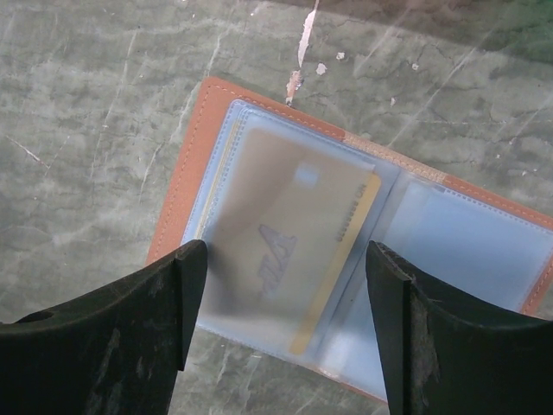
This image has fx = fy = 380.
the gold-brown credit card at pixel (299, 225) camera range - 157 millimetres
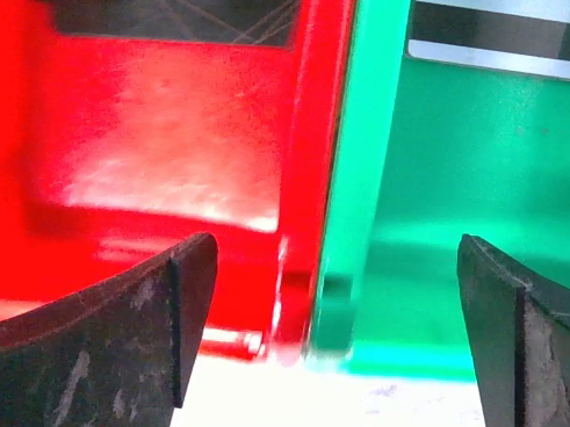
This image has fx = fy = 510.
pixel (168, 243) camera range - 204 millimetres
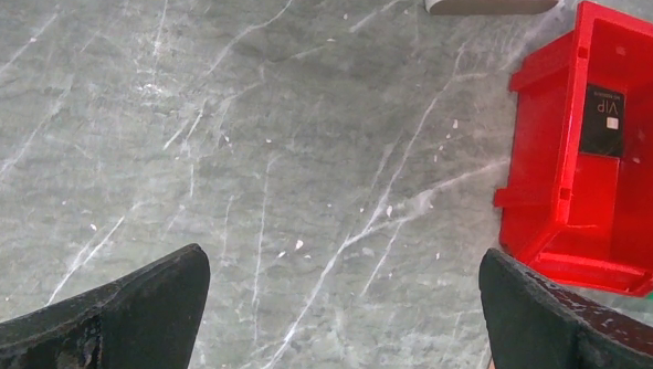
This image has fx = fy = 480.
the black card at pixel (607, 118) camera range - 369 millimetres
